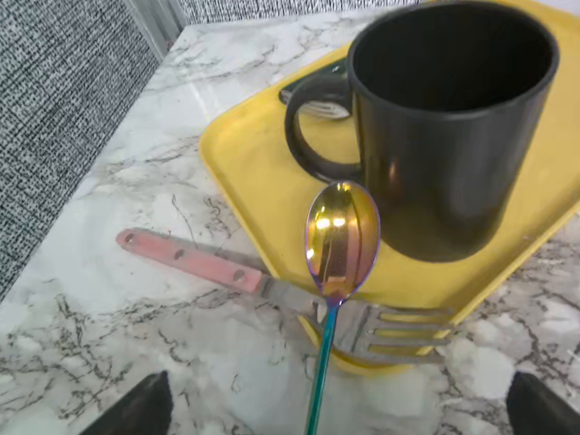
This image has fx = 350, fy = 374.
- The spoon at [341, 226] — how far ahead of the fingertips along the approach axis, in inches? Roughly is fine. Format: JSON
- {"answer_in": 3}
